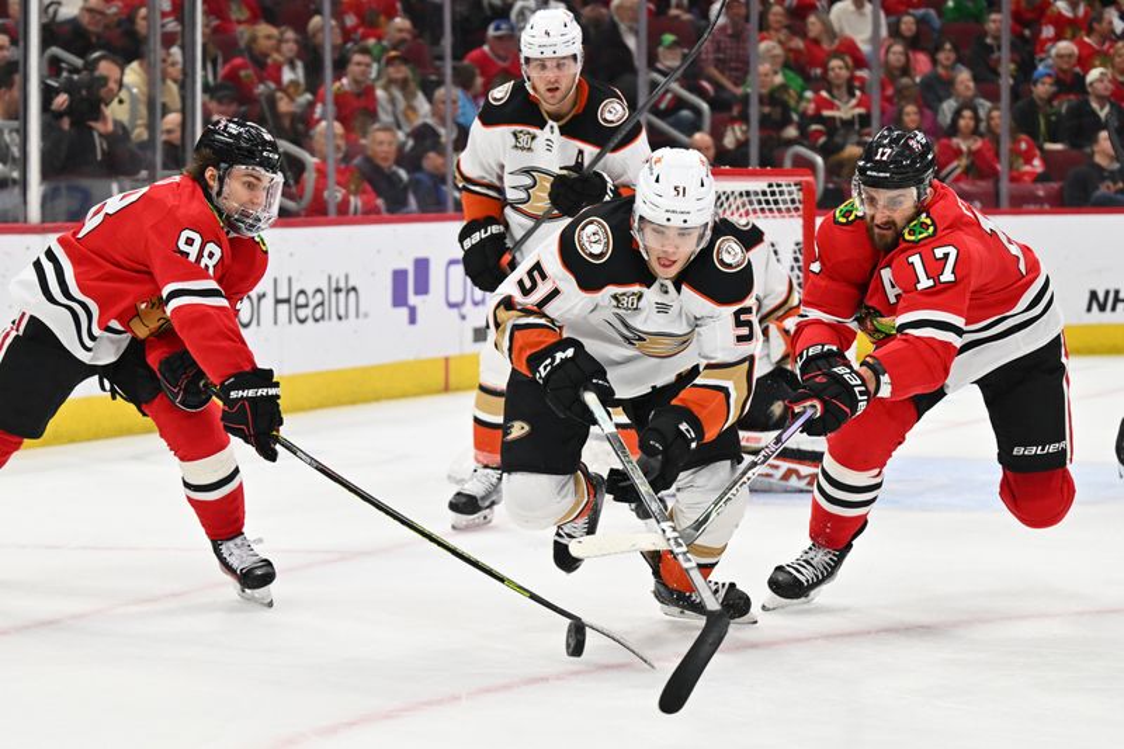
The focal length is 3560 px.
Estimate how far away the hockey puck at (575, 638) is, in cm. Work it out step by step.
Endpoints: (577, 620), (573, 657)
Actual size ≈ 6.5 cm
Apparent size = √((577 − 573)² + (657 − 620)²) = 37 px
Depth = focal length × actual size ÷ apparent size = 3560 × 6.5 ÷ 37 = 625.4 cm
